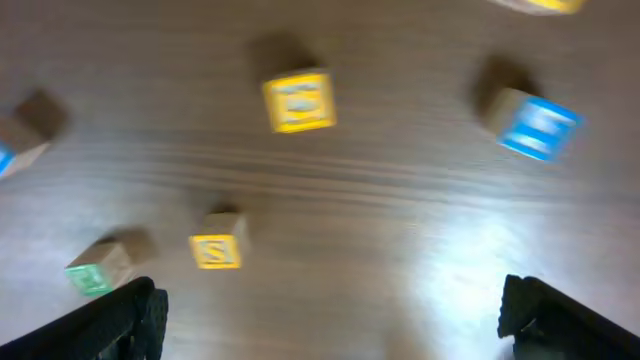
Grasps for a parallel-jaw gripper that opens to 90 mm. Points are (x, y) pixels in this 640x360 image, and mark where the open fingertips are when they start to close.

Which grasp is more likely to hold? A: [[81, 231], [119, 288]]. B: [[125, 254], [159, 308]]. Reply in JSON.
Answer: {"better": "A", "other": "finger_hits_object"}

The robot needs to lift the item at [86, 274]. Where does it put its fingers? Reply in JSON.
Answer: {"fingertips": [[74, 241], [136, 284]]}

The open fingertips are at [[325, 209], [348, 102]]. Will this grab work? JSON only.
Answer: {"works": false, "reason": "slips"}

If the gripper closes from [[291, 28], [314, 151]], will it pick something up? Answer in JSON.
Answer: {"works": true}

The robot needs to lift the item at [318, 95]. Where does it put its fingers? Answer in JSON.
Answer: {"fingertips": [[262, 101], [346, 88]]}

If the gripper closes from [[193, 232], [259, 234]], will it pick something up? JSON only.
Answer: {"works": true}

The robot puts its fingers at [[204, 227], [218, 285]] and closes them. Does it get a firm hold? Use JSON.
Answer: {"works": false, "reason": "finger_hits_object"}

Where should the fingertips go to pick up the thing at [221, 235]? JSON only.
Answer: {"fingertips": [[184, 231], [264, 222]]}

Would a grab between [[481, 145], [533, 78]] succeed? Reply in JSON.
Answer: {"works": true}

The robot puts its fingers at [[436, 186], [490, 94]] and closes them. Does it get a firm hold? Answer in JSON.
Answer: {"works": false, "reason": "finger_hits_object"}

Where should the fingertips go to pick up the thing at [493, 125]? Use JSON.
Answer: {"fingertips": [[505, 66], [528, 164]]}

